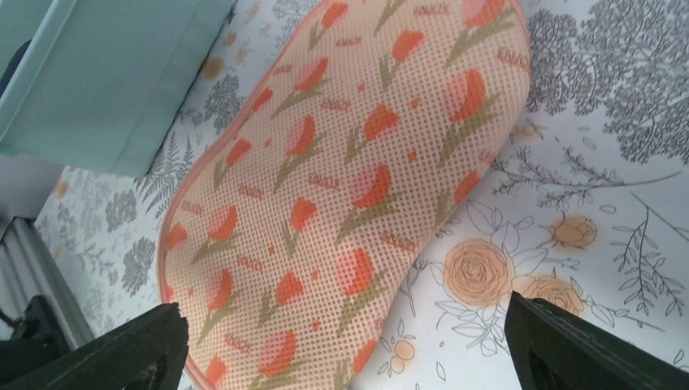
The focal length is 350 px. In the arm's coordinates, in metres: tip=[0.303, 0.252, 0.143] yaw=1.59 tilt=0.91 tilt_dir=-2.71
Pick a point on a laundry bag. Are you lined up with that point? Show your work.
Laundry bag: pixel (348, 187)
Where the gripper would land, going straight down: (461, 327)
Gap right in the picture ≈ -0.045 m
Gap up in the picture ≈ 0.078 m
Picture right, in the arm's axes = (cos(yaw), sin(yaw)) = (cos(1.59), sin(1.59)) = (-0.019, 1.000)
Picture up, in the arm's axes = (-sin(yaw), cos(yaw)) = (-1.000, -0.019)
Move = gap right × picture right + gap up × picture up = -0.045 × (-0.019, 1.000) + 0.078 × (-1.000, -0.019) = (-0.077, -0.046) m
Target = tip + move = (0.303, 0.252) + (-0.077, -0.046) = (0.226, 0.206) m
Length of the move = √((-0.077)² + (-0.046)²) = 0.090 m
Lined up (within 0.02 m)? 0.090 ≥ 0.02, so no
